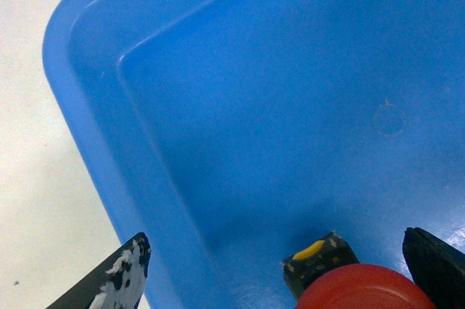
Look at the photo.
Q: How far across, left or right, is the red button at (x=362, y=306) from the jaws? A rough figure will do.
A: 2 cm to the right
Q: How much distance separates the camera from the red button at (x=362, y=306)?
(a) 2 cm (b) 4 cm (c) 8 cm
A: (c)
